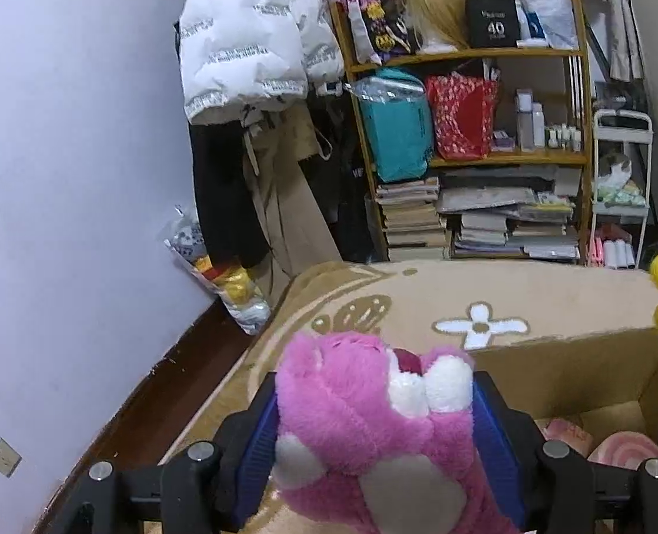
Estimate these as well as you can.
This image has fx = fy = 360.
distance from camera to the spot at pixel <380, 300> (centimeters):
52
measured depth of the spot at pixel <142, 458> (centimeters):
95
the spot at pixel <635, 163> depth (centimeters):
80
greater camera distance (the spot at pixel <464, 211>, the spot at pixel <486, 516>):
spot at pixel <464, 211>
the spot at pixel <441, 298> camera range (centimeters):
48
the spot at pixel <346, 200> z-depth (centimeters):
121
